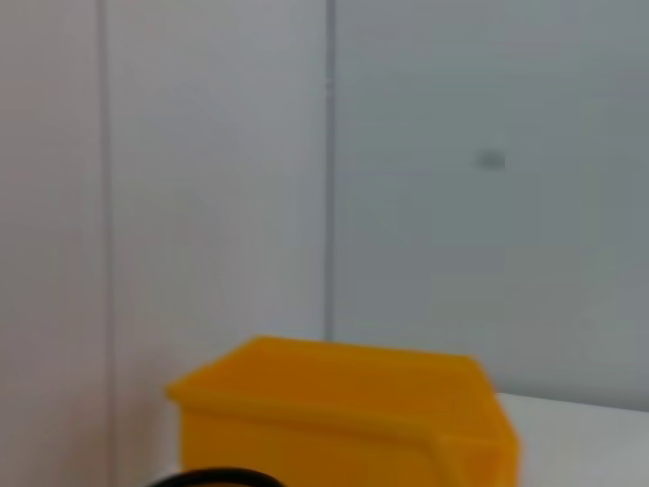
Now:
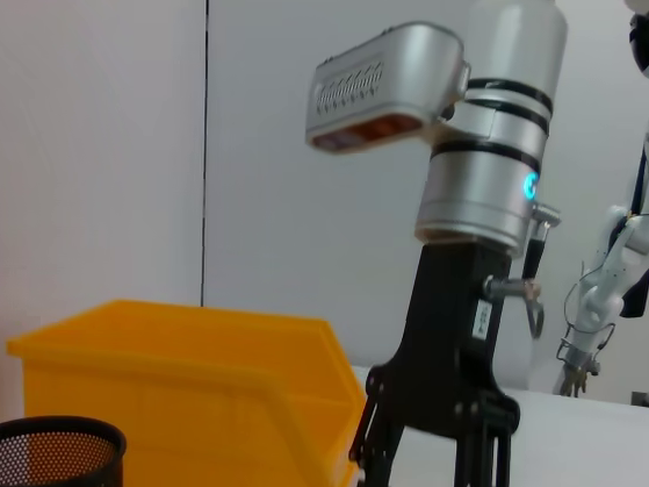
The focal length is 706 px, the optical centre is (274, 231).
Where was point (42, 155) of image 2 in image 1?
[179, 199]
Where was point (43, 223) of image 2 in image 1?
[182, 264]
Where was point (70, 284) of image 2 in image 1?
[207, 320]
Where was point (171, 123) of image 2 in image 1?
[292, 155]
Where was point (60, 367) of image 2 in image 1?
[215, 413]
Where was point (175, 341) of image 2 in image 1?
[316, 379]
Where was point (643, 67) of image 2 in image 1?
out of view
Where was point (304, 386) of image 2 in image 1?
[452, 426]
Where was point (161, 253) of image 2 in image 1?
[288, 284]
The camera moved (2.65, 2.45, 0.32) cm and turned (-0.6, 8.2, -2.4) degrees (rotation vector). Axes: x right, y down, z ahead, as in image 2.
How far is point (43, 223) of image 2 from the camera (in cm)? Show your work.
In image 1: (182, 264)
Lens distortion: small
Corrected for the turn = (182, 264) rotated by (0.6, -8.2, 2.4) degrees = (75, 251)
Disparity in x = 75 - 43 = 32 px
Pixels from centre = 75 - 274 = -199 px
Depth = (focal length * move right - pixels from centre * move ahead) / disparity = (706 * 2.65 - (-199) * 0.32) / 32 = (1870.9 - (-63.68)) / 32 = 1934.58 / 32 = 60.5 cm
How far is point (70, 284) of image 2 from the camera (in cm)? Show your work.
In image 1: (207, 320)
Lens distortion: small
Corrected for the turn = (207, 320) rotated by (0.6, -8.2, 2.4) degrees = (99, 309)
Disparity in x = 99 - 70 = 29 px
Pixels from centre = 99 - 274 = -175 px
Depth = (focal length * move right - pixels from centre * move ahead) / disparity = (706 * 2.65 - (-175) * 0.32) / 29 = (1870.9 - (-56)) / 29 = 1926.9 / 29 = 66.4 cm
